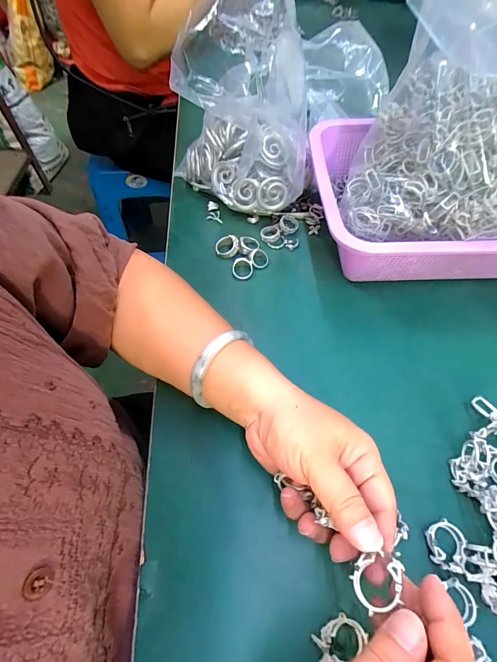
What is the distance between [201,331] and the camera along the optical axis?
0.898 feet

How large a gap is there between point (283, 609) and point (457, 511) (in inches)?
5.82

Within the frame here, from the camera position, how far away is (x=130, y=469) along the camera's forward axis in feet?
0.809

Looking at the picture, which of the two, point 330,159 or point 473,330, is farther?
point 330,159

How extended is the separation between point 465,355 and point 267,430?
0.766 ft

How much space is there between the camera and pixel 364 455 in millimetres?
219

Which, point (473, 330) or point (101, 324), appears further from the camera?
point (473, 330)

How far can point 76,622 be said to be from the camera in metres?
0.167

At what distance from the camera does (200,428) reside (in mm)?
290

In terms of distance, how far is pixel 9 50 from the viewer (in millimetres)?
1816

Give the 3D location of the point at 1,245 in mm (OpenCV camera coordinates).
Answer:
(-143, -49, 198)

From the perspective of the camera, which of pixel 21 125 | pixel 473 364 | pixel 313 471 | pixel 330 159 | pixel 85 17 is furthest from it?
pixel 21 125

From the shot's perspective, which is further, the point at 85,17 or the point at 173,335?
the point at 85,17

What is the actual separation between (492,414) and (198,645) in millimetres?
276

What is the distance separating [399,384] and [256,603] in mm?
209

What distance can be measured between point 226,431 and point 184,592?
0.112 meters

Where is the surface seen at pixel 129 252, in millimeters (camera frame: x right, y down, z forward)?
(-106, -70, 306)

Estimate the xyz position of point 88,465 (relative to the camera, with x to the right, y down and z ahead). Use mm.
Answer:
(-94, 79, 201)

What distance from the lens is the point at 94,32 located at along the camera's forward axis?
62.7cm

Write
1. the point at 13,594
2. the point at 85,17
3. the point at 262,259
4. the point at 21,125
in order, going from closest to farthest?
the point at 13,594, the point at 262,259, the point at 85,17, the point at 21,125

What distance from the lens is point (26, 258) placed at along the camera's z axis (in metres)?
0.208

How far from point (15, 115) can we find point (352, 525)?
181.2 centimetres

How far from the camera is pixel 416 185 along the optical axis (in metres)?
0.308
